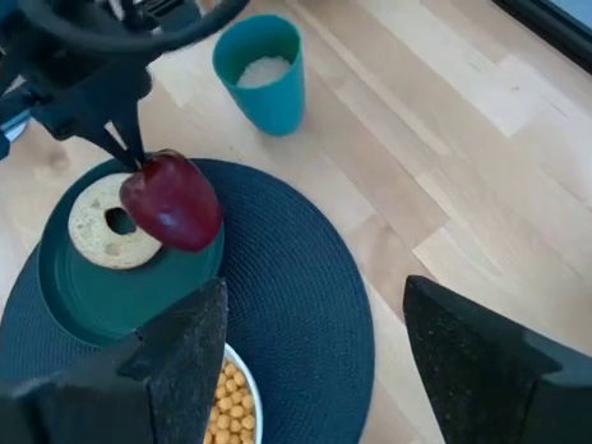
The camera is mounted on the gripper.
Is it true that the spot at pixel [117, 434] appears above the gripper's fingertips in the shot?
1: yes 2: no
2
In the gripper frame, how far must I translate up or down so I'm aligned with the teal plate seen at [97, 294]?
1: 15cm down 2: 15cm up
1
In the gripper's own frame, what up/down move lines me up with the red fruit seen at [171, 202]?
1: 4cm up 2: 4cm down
2
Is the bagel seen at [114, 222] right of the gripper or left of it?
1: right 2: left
2
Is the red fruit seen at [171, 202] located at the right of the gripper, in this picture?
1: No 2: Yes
1
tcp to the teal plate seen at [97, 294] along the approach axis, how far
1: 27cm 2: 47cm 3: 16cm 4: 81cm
1
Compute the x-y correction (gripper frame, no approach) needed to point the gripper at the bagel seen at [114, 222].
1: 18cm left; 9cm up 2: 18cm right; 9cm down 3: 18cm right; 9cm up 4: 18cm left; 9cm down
4
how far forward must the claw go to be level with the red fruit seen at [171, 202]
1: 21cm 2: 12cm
1
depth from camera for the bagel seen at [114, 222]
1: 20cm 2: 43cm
2
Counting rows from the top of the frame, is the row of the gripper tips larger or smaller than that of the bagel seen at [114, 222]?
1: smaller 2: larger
2
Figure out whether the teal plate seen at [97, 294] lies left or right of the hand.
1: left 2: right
1
